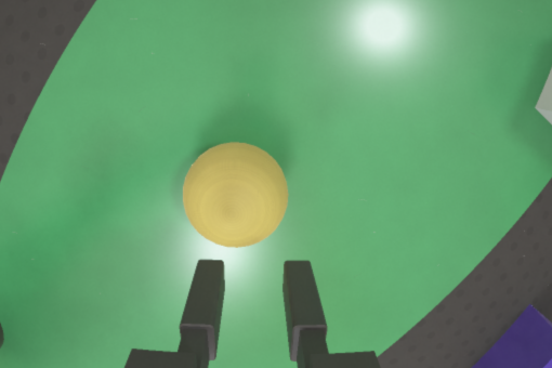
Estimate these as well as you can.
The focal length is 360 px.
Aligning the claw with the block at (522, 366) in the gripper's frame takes 23.8 centimetres to the right and 13.2 centimetres down.
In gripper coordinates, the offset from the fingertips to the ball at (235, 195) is 0.9 centimetres to the left, 2.3 centimetres up and 3.3 centimetres forward.
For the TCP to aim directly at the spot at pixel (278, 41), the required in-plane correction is 1.3 centimetres to the right and 9.7 centimetres up.
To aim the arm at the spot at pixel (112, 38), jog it 8.6 centimetres to the left and 10.4 centimetres up.
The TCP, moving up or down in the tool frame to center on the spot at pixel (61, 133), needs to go 4.7 centimetres up.
